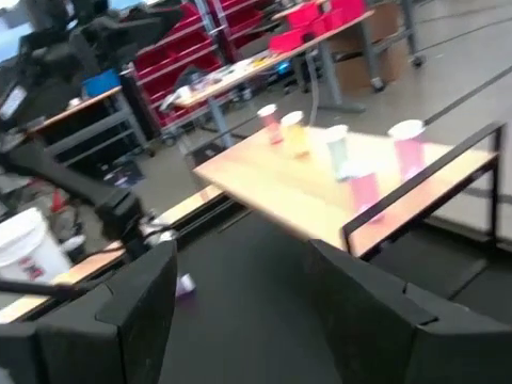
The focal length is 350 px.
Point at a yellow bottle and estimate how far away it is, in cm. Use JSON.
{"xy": [297, 145], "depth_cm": 52.5}
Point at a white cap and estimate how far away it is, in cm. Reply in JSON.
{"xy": [409, 128], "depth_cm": 33.6}
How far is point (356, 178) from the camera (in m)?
0.31
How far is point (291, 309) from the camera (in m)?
0.47
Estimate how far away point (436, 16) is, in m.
4.61
